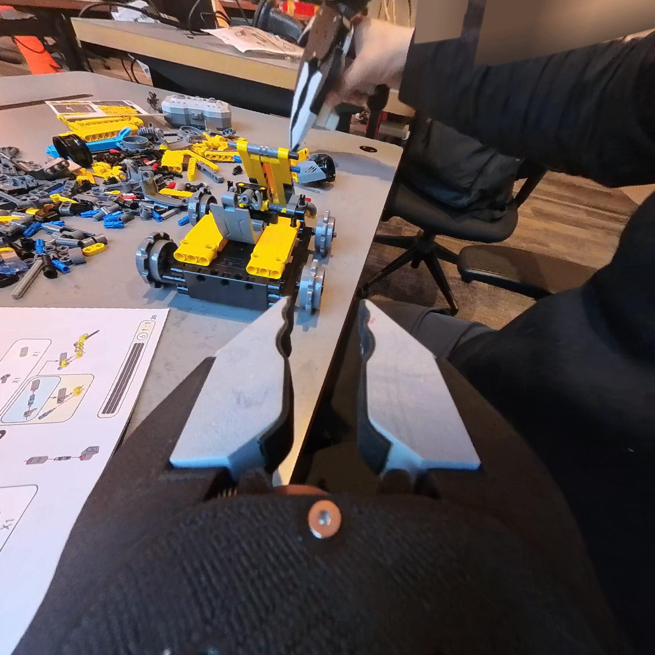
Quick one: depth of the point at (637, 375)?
The camera is 150 millimetres from the point at (637, 375).

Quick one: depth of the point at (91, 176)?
The camera is 307 millimetres from the point at (91, 176).

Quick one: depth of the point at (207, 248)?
The camera is 187 millimetres from the point at (207, 248).

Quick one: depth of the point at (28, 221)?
The camera is 229 millimetres from the point at (28, 221).

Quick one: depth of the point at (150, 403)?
The camera is 151 millimetres from the point at (150, 403).

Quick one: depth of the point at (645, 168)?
The camera is 263 millimetres from the point at (645, 168).

